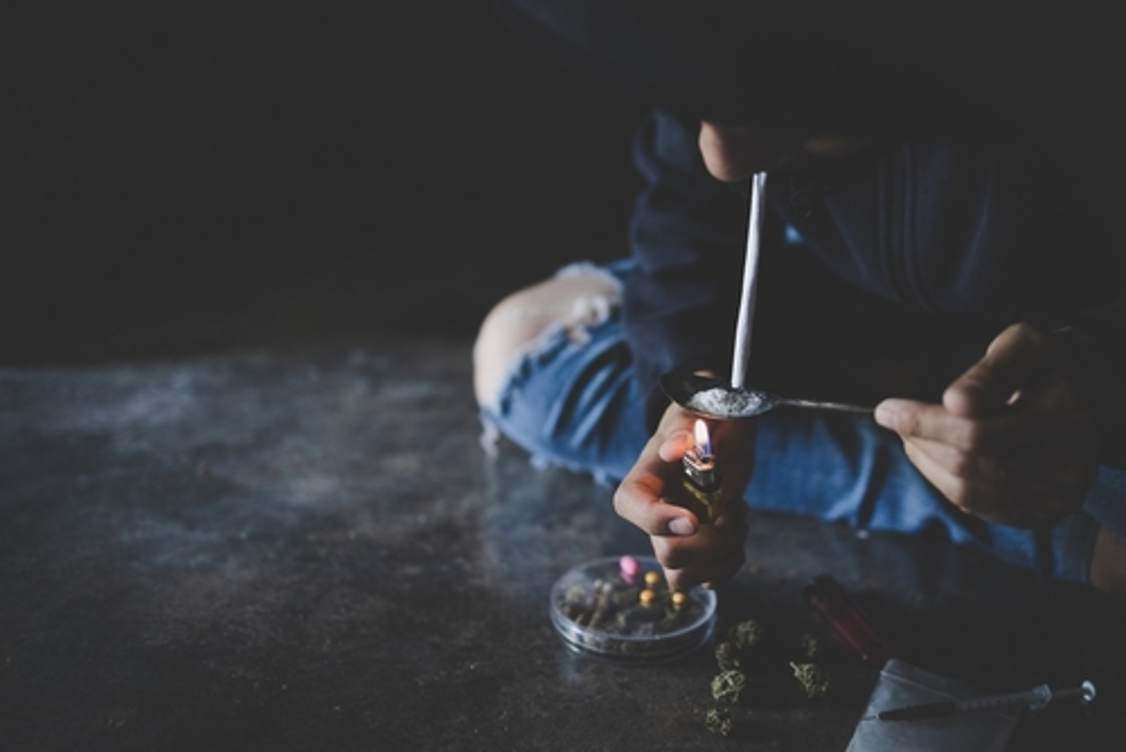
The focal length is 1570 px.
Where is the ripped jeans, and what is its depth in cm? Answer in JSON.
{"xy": [789, 464], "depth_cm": 96.8}
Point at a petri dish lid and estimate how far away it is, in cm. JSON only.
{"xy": [629, 613], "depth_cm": 87.1}
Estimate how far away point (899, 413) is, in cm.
71.1
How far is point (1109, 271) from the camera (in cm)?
81.4
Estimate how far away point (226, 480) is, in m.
1.022
